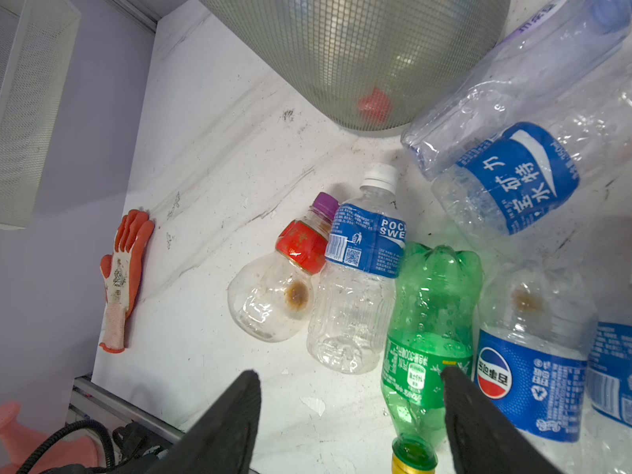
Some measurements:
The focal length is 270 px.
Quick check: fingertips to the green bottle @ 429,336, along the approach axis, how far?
6.7 cm

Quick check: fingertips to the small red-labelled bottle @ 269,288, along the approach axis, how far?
12.3 cm

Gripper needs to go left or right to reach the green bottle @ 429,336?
right

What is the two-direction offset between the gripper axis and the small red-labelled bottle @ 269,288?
left by 6.6 cm, down by 6.0 cm

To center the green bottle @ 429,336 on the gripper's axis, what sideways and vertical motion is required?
right by 5.6 cm, down by 5.3 cm

